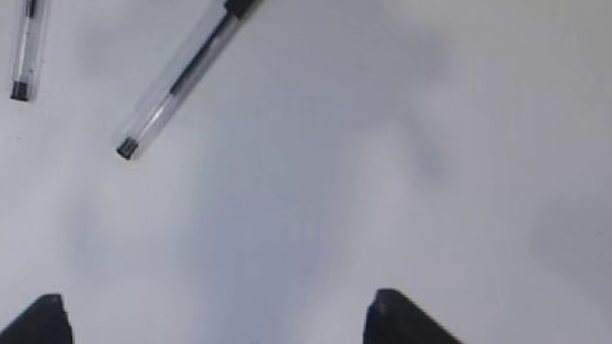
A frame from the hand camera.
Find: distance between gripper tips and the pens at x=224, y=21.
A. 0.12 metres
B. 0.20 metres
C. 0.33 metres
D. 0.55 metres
B
